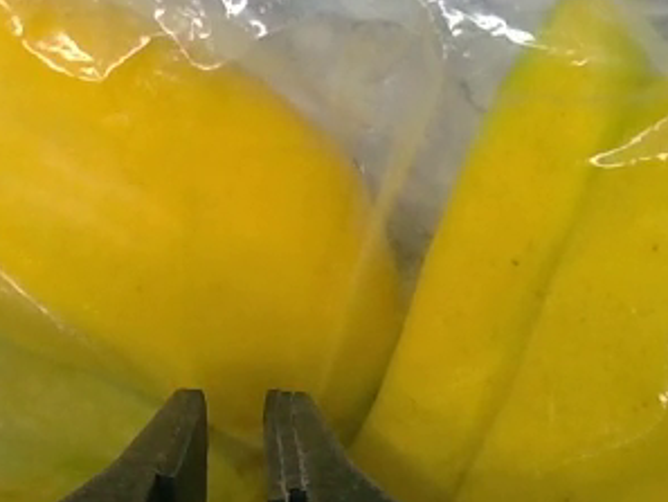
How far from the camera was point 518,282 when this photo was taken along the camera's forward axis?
0.128m

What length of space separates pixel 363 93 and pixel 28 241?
0.083m

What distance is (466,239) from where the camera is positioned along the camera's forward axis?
13.3 cm

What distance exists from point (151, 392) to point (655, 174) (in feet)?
0.293

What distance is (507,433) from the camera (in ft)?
0.405

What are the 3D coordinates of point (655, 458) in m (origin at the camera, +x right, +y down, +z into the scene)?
(0.041, 0.027, 0.115)

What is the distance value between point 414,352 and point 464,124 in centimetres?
7.1

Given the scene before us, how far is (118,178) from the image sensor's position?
0.158m

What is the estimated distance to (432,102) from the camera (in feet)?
0.633

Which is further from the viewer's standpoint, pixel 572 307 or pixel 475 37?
pixel 475 37

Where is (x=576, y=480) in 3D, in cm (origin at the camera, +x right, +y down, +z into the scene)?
(3.2, 3.1, 11.8)

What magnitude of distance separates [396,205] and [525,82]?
59 millimetres

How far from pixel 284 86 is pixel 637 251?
0.111m

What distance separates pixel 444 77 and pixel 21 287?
0.098 metres

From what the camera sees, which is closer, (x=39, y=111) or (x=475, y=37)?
(x=39, y=111)

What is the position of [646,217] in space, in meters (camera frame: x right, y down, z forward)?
(0.041, -0.004, 0.120)

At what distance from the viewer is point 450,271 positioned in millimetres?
133

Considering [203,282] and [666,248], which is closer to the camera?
[666,248]

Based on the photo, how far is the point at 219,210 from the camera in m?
0.153

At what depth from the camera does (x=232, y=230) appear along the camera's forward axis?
15.2 cm

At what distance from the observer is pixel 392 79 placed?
0.651 ft

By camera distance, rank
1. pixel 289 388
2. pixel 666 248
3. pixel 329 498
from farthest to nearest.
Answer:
1. pixel 289 388
2. pixel 666 248
3. pixel 329 498

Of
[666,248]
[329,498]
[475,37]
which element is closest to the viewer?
[329,498]
